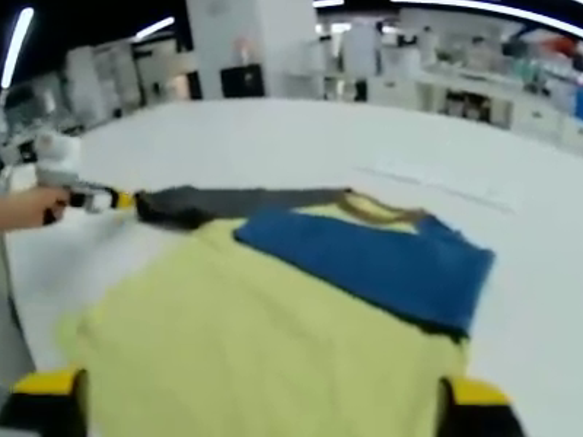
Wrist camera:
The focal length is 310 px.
So how far away from us is pixel (271,373) in this picture?
=> 22.1 cm
So how far away from us is the yellow T-shirt at (260,369) in this picture?
=> 22.6 cm
So how far away from us is pixel (216,353) in this picture?
=> 24.1 cm
So how far away from us is pixel (168,431) in this picture?
=> 17.4 cm
So how far away from us is pixel (245,405) in this picture?
=> 19.7 cm
